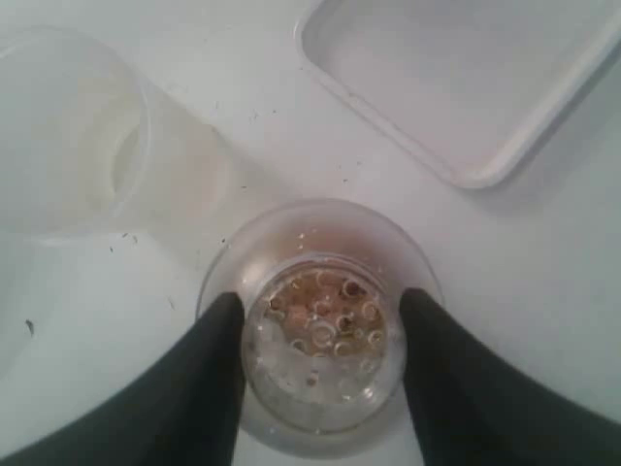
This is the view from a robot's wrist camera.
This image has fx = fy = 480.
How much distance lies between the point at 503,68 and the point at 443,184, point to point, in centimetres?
8.9 cm
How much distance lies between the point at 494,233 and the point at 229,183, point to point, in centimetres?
18.6 cm
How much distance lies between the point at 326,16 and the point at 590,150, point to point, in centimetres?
20.2 cm
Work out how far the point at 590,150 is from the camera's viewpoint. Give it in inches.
12.5 in
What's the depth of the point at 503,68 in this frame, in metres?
0.328 m
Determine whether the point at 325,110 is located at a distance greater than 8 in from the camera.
yep
